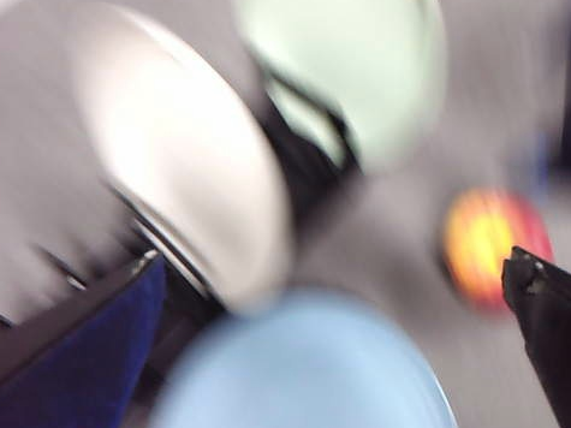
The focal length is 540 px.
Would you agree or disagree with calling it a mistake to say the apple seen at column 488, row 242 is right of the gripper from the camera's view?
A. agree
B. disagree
B
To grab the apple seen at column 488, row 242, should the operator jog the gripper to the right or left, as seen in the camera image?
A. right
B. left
A
